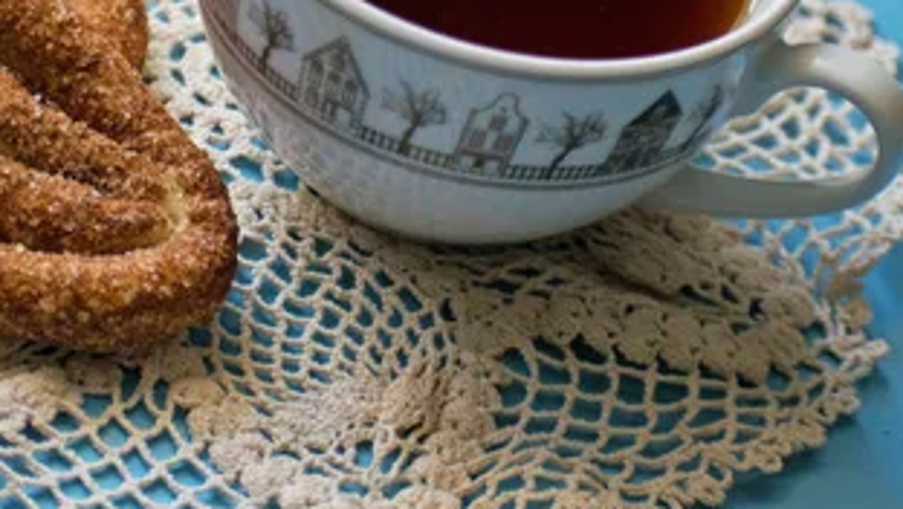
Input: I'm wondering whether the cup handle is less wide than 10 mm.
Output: no
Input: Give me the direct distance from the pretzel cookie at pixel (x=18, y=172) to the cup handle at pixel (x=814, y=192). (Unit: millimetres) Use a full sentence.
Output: A straight line from the pretzel cookie at pixel (x=18, y=172) to the cup handle at pixel (x=814, y=192) would be 125 mm long.
